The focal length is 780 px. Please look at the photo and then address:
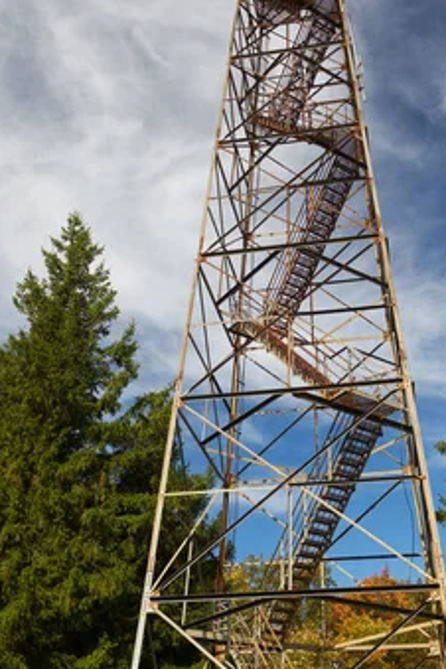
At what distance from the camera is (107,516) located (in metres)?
17.1

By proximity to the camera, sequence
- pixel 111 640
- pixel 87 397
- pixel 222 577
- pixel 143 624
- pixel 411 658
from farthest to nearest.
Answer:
pixel 411 658 > pixel 87 397 > pixel 111 640 > pixel 222 577 > pixel 143 624

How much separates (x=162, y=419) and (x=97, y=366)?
239 centimetres

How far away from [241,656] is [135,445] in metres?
7.23

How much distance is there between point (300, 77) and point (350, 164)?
292cm

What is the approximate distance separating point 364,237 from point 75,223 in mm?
10065

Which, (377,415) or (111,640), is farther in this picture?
(111,640)

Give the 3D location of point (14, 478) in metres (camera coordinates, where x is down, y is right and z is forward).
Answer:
(3.16, -4.53, 17.15)

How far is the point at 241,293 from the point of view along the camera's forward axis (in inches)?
604

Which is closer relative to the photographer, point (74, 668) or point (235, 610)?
point (235, 610)

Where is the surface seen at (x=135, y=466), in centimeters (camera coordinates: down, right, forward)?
(327, -215, 1918)

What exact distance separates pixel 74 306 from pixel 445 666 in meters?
13.1

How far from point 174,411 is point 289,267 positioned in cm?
376

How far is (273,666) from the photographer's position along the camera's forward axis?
13660 millimetres

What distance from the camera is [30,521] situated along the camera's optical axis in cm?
1670

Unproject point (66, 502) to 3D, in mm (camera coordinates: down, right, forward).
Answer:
(3740, -3476, 17360)

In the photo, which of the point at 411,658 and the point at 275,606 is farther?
the point at 411,658

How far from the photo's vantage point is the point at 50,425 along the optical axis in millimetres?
18459

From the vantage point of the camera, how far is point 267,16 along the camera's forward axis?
18603 millimetres

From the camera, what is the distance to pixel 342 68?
17.4 m

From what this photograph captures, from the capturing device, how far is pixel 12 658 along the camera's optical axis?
1503 centimetres

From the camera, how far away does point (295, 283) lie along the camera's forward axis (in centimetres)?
1544

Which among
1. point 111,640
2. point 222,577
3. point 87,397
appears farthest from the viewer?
point 87,397
